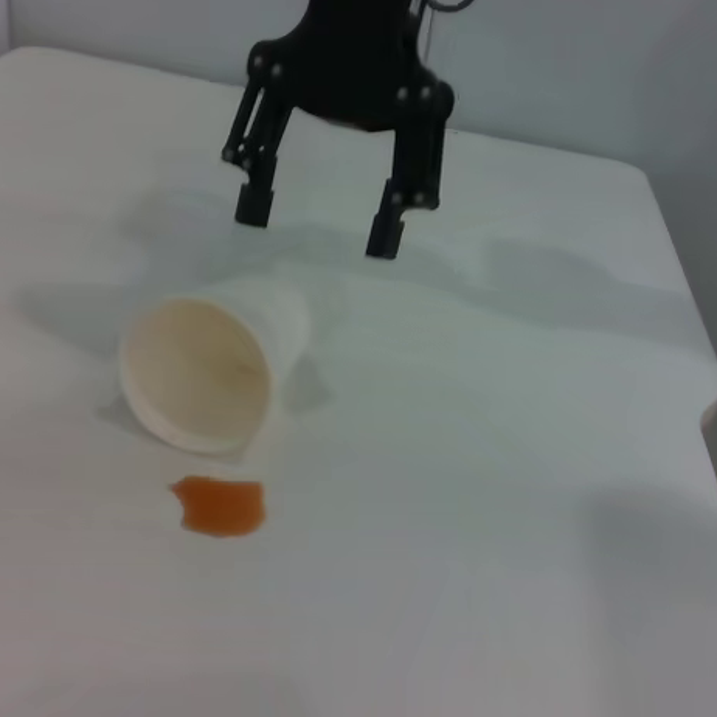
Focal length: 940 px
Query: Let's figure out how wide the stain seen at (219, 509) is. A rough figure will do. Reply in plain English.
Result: Just about 3 cm.
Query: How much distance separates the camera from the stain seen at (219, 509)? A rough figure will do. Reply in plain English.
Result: 39 cm from the camera.
